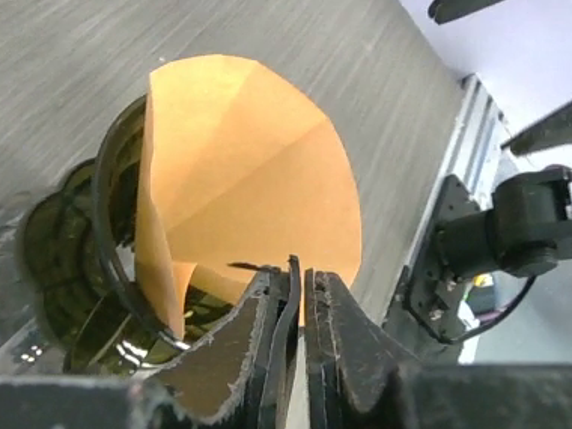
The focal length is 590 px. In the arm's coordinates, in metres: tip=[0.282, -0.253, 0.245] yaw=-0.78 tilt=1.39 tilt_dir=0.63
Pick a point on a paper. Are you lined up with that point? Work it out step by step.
Paper: at (246, 170)
Spot straight below the gripper: (6, 388)
Error right in the picture ≈ 0.017 m
Error up in the picture ≈ 0.059 m
Picture right, in the arm's axes = (cos(yaw), sin(yaw)) = (cos(-0.78), sin(-0.78)) = (0.711, -0.703)
Picture up, in the arm's axes = (-sin(yaw), cos(yaw)) = (0.703, 0.711)
Move = error right × picture right + error up × picture up = 0.017 × (0.711, -0.703) + 0.059 × (0.703, 0.711) = (0.054, 0.030) m
New position = tip + move = (0.282, -0.253) + (0.054, 0.030) = (0.336, -0.223) m
Distance to move = √(0.054² + 0.030²) = 0.062 m
Lined up (within 0.02 m)? 0.062 ≥ 0.02, so no
